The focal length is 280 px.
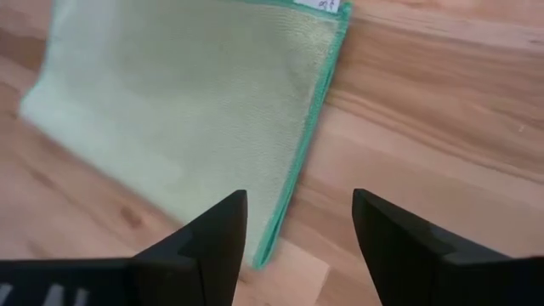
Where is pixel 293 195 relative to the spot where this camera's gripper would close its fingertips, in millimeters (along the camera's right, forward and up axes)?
(1, 100, -14)

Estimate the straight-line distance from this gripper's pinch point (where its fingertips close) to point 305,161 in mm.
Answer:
97

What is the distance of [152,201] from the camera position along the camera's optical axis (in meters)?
0.275

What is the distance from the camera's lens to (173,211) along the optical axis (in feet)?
0.862

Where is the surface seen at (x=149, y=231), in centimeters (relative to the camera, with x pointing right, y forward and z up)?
(-13.1, 27.9, -7.9)

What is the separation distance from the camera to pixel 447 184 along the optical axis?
6.52 inches

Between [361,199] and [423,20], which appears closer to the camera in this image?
[361,199]

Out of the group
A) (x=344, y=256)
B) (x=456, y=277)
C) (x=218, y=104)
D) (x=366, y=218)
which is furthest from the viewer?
(x=218, y=104)

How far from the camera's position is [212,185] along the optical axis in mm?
242

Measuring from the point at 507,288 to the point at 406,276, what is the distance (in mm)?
29

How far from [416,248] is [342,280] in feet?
0.481

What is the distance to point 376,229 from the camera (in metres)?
0.085

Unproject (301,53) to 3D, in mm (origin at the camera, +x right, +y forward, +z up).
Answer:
(17, 203, 74)

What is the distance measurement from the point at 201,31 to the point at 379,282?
238 mm

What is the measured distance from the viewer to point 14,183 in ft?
1.311

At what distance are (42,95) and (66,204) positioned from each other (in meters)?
0.149

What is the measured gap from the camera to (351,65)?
0.188 meters

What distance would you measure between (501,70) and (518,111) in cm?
2.5

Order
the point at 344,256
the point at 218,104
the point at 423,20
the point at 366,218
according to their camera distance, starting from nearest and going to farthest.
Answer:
1. the point at 366,218
2. the point at 423,20
3. the point at 344,256
4. the point at 218,104

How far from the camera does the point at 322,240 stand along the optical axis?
0.201 metres

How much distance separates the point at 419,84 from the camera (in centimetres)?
17.1

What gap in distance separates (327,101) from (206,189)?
130 millimetres

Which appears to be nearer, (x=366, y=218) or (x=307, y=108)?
(x=366, y=218)

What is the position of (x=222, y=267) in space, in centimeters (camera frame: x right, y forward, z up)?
(-1.5, 7.3, -3.0)

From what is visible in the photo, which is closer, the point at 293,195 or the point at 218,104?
the point at 293,195

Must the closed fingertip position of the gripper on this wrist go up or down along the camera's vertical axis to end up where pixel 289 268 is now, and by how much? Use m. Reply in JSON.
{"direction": "down", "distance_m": 0.070}

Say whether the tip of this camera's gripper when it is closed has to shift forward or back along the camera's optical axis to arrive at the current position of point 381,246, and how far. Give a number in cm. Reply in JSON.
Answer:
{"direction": "back", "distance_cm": 2.7}
